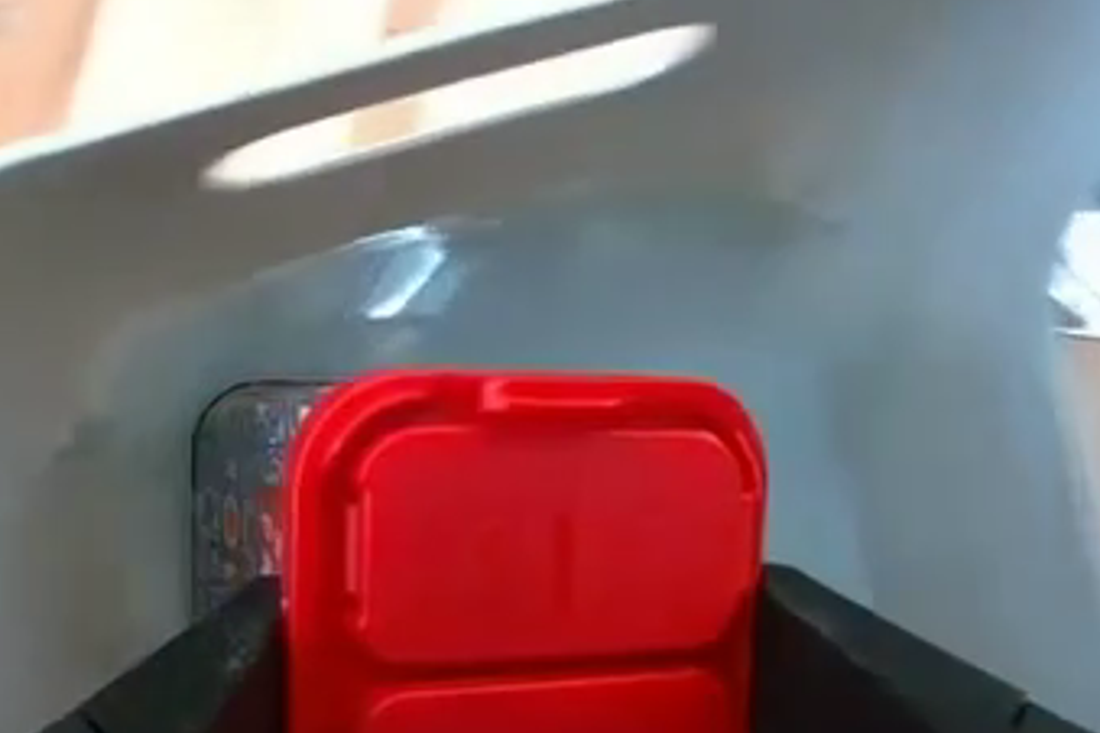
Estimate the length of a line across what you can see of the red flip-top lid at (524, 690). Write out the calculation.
Real size ≈ 4.2 cm
Opposite edges: (290, 687), (748, 694)
Apparent size = sqrt((748 - 290)^2 + (694 - 687)^2) = 458 px
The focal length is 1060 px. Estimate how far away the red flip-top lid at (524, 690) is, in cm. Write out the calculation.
Distance from the camera = focal length * real size / apparent size = 1060 * 4.2 / 458 = 9.7 cm
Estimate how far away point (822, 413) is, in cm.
18.7
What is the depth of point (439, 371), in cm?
9.3
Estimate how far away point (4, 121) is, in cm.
17.0
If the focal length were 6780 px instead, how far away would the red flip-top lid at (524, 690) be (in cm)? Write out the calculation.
Distance from the camera = focal length * real size / apparent size = 6780 * 4.2 / 458 = 62.2 cm
